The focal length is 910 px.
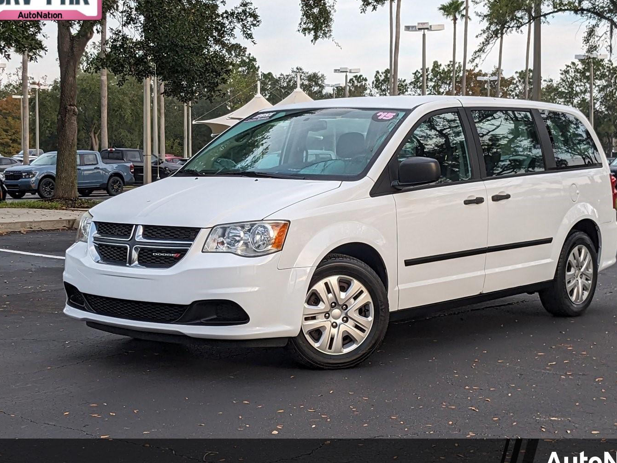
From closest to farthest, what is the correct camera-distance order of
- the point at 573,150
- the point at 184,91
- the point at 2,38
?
the point at 573,150 → the point at 2,38 → the point at 184,91

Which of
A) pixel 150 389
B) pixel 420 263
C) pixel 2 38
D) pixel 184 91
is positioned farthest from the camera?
pixel 184 91

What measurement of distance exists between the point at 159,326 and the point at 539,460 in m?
2.54

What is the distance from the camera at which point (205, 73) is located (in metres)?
21.7

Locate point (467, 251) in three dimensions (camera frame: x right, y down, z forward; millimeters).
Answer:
(1186, 150, 6796)

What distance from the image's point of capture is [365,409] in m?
5.02

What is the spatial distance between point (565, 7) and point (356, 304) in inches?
833

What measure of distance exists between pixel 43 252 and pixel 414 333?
7.41 metres

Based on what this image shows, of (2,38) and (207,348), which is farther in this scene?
(2,38)

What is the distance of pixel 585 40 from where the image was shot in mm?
26295

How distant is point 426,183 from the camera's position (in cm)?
637

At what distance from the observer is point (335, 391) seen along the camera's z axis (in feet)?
17.8

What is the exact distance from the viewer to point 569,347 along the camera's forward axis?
22.0 ft

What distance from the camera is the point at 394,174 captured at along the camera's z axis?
636 cm

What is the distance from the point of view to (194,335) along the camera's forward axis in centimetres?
560

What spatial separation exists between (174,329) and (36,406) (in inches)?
37.3

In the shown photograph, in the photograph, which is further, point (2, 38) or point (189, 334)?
point (2, 38)

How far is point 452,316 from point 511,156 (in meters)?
1.52

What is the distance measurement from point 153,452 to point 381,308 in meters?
2.23

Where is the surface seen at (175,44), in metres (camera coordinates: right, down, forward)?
(-3.00, -4.22, 20.69)

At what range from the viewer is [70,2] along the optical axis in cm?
1934

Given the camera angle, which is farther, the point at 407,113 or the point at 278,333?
the point at 407,113

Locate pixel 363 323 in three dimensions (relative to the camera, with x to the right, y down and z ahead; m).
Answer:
(0.36, 0.60, 6.02)
